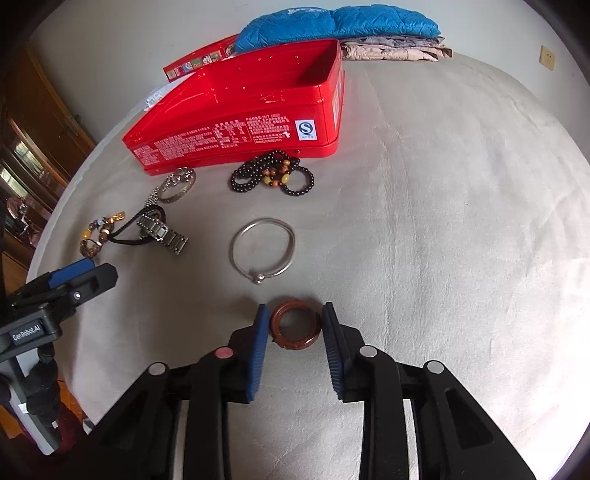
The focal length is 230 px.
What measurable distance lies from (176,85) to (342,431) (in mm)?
741

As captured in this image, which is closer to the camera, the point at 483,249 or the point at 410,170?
the point at 483,249

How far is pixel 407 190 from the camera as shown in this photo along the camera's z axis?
153mm

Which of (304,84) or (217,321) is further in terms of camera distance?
(304,84)

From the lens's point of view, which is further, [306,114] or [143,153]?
[143,153]

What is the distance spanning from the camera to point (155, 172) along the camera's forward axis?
23.8cm

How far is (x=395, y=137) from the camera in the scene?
183 millimetres

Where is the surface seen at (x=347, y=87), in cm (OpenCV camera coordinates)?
(7.5, -23.1, 25.0)

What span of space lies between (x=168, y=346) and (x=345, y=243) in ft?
0.472

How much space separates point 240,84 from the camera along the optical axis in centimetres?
31.8

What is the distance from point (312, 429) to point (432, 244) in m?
0.135

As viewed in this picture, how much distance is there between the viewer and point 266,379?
0.114 meters

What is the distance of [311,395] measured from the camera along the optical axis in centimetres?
10.6

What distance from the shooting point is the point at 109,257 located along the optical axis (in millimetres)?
194

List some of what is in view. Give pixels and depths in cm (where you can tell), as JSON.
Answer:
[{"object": "red tin", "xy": [240, 107], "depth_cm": 15.0}, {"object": "brown ring", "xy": [294, 326]}, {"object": "silver bangle", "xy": [263, 251]}, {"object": "bed", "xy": [442, 221], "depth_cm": 13.5}]

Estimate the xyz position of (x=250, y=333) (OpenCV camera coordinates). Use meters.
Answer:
(-0.020, 0.037, 0.095)

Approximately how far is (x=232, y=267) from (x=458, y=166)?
210 millimetres

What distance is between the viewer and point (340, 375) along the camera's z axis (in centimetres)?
6.9
